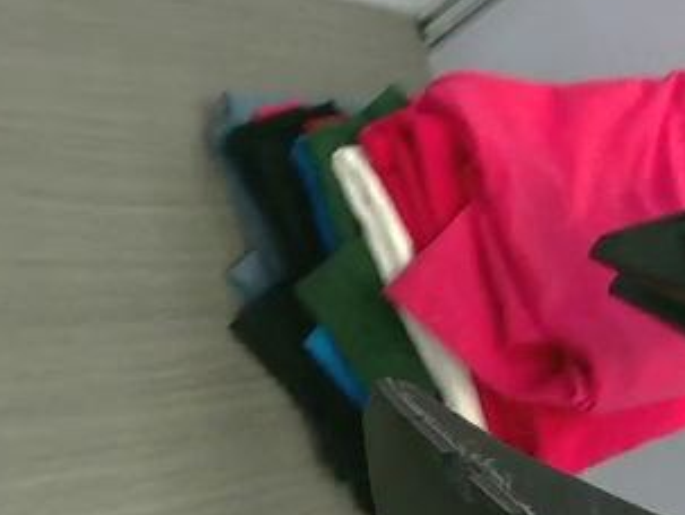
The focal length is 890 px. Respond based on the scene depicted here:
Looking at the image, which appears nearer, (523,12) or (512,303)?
(512,303)

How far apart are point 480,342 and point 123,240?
0.625 ft

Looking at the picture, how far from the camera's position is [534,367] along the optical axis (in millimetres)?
439

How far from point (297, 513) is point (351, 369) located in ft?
0.271

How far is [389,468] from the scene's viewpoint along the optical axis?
0.451ft

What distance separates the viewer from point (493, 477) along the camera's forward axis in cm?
10.2

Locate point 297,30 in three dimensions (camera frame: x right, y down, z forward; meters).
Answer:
(-0.034, -0.166, 0.660)

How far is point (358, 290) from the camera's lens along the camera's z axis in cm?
47.0

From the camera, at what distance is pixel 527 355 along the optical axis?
44.1 cm

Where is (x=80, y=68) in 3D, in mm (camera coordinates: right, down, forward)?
(-150, -109, 498)

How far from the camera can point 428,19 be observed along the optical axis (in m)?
0.816

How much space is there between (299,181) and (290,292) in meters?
0.063

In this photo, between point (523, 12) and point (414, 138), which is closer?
point (414, 138)

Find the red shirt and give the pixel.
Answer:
(552, 265)

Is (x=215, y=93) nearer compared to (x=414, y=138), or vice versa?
(x=414, y=138)

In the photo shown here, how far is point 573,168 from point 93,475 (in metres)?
0.300

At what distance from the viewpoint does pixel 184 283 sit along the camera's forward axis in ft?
1.588

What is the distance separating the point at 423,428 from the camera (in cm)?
12.2
